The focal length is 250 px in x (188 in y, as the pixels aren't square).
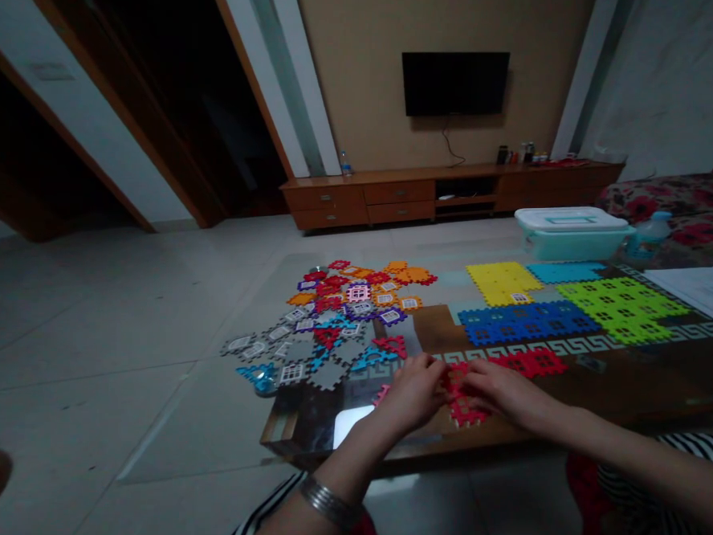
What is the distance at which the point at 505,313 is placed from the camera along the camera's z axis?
461 millimetres

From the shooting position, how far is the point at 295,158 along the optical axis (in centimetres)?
193.6

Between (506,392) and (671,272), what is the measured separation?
668 mm

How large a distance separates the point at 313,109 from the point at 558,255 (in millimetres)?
1900

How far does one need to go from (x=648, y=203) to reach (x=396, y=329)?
1277 mm

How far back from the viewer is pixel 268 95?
5.425 feet

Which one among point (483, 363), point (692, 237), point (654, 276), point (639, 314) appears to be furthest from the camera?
point (692, 237)

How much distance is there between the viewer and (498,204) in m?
1.781

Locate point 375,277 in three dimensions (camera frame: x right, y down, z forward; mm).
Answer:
(50, 35, 660)

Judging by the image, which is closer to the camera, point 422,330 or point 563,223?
point 563,223

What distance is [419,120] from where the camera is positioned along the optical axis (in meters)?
1.727

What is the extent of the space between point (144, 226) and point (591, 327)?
334.9cm

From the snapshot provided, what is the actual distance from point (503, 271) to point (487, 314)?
7.75 inches

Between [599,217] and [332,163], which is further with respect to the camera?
[332,163]

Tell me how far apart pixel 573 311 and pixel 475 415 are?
0.325 meters

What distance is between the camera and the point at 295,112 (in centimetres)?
169.0

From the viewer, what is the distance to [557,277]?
53.0cm

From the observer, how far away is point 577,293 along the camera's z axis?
470 mm

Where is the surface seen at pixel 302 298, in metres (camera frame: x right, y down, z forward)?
(-0.118, 0.093, 0.638)

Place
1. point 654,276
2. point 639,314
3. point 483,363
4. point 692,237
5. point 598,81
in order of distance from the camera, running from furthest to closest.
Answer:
point 598,81 → point 692,237 → point 654,276 → point 639,314 → point 483,363

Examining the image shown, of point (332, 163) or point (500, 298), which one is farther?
point (332, 163)

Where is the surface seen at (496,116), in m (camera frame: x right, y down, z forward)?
(1.062, -1.554, 1.700)

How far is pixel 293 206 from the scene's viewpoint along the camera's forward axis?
1862 mm
